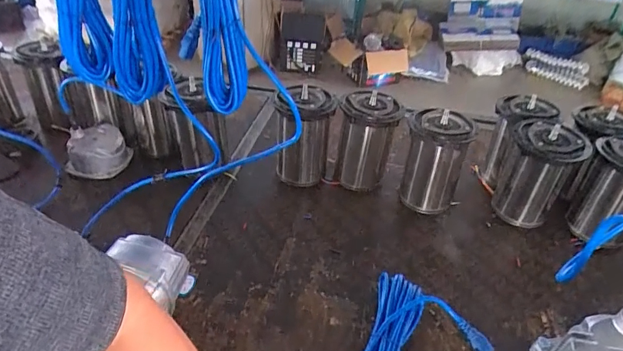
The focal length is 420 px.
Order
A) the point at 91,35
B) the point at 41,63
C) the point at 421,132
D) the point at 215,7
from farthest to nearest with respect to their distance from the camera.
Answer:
the point at 41,63, the point at 421,132, the point at 91,35, the point at 215,7

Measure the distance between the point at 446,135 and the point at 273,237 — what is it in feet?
1.350

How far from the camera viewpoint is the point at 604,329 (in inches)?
14.65

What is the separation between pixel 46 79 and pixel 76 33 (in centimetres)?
49.1

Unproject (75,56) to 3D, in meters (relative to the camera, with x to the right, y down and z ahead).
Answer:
(-0.396, -0.200, 0.709)

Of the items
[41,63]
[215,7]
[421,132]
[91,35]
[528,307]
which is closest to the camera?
[215,7]

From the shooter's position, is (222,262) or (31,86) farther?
(31,86)

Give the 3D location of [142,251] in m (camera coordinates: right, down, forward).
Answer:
(-0.261, 0.118, 0.653)

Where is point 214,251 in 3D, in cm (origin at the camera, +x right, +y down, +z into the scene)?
(-18.8, 14.6, 81.6)

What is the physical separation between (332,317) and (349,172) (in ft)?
1.227

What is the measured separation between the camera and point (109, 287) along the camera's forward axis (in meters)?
0.331

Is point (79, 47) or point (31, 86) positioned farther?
point (31, 86)

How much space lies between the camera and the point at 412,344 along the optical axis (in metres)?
0.682

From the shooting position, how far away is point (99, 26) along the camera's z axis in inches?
26.49

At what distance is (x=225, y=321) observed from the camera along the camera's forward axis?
693 mm

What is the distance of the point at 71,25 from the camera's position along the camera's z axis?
0.675 metres

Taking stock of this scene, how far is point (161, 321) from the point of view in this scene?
0.376 metres

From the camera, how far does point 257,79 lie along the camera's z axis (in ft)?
4.424

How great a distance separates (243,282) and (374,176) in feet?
1.611

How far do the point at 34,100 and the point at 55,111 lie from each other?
0.290 feet

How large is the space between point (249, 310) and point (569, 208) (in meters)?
0.706

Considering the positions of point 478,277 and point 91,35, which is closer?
point 91,35

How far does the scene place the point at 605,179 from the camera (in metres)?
0.852
